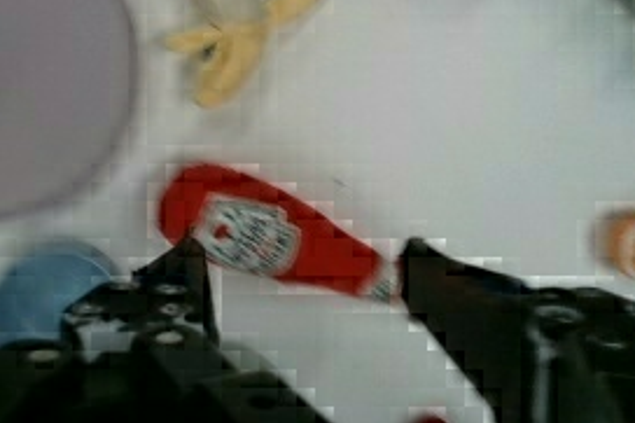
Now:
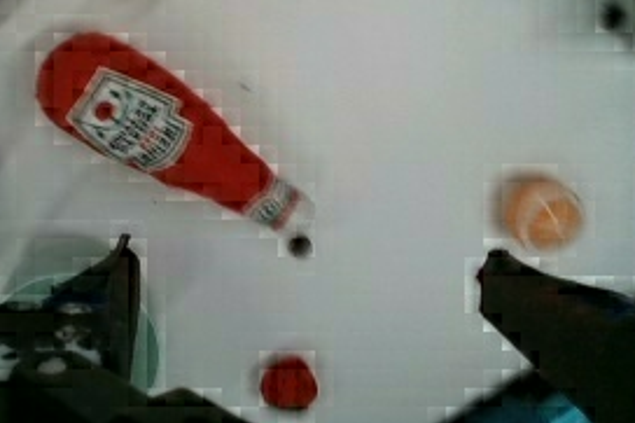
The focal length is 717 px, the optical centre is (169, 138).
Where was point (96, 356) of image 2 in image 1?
on the gripper
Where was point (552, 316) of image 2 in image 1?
on the gripper
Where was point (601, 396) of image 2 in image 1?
on the gripper
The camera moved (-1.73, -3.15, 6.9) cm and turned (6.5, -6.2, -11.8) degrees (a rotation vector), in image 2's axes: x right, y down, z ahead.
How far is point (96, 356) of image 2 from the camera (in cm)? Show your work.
Same point in image 1: it moves with the camera, so can't triangulate
Depth ≈ 10.8 cm
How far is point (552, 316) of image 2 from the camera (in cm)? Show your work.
Same point in image 1: it moves with the camera, so can't triangulate
Depth ≈ 14.0 cm
